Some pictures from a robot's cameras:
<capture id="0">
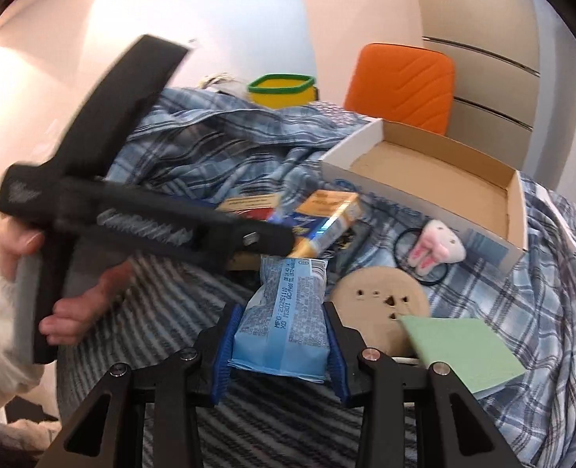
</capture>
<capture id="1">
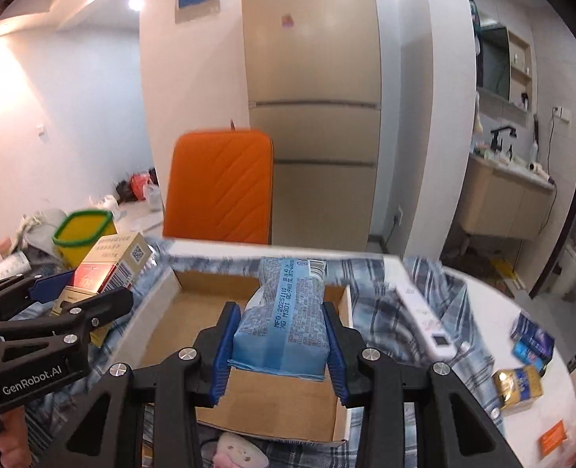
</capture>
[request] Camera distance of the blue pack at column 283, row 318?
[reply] 9.6 cm
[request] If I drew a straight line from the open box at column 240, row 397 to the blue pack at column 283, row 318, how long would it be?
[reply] 17.2 cm
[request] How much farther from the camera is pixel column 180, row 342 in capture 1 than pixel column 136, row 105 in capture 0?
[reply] 17.2 cm
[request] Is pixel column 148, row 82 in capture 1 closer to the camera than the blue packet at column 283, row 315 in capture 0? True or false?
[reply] false
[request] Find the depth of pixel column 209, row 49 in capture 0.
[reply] 191.5 cm
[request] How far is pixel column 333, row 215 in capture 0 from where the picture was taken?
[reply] 18.1 cm
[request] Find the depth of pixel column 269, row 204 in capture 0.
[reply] 18.7 cm
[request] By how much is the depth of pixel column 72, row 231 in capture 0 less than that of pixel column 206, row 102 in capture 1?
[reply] 122.4 cm
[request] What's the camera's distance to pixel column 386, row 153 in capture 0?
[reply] 33.4 cm
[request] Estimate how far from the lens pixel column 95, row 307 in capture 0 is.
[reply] 10.4 cm
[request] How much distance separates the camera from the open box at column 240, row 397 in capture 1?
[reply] 20.0 cm
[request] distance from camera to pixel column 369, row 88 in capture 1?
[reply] 74.4 cm
